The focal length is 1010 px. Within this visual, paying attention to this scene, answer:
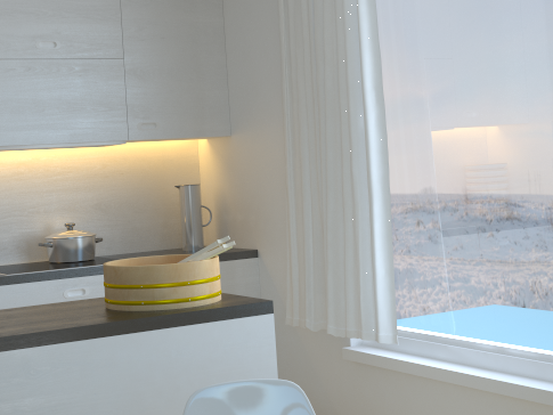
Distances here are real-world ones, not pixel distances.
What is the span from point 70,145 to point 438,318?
1.97 m

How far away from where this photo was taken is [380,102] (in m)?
4.25

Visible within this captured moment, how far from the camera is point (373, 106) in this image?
14.0 feet

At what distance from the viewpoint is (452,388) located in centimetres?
406

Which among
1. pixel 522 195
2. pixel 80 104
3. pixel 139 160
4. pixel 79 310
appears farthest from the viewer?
pixel 139 160

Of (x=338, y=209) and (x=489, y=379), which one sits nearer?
(x=489, y=379)

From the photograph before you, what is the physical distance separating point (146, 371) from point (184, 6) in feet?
9.06

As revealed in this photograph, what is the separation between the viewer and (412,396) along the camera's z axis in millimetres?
4275

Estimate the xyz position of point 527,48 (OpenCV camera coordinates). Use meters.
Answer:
(0.91, -0.58, 3.70)

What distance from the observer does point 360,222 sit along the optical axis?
4.31 m

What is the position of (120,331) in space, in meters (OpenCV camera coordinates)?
(-0.45, 0.35, 2.90)

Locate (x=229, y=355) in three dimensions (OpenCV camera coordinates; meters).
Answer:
(-0.14, 0.44, 3.09)

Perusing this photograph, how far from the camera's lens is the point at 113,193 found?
17.9ft

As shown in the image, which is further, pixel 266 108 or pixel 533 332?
pixel 266 108

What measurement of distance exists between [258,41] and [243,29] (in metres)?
0.16

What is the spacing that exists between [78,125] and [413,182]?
1701 millimetres

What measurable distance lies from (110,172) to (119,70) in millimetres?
650

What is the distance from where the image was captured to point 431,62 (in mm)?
4140

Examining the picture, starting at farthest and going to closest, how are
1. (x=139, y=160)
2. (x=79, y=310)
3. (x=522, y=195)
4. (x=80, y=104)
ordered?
1. (x=139, y=160)
2. (x=80, y=104)
3. (x=522, y=195)
4. (x=79, y=310)

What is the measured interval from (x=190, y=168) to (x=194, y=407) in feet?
11.7

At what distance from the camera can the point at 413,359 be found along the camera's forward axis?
4.24 m

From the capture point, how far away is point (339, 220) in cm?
443

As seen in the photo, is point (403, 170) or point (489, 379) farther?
point (403, 170)
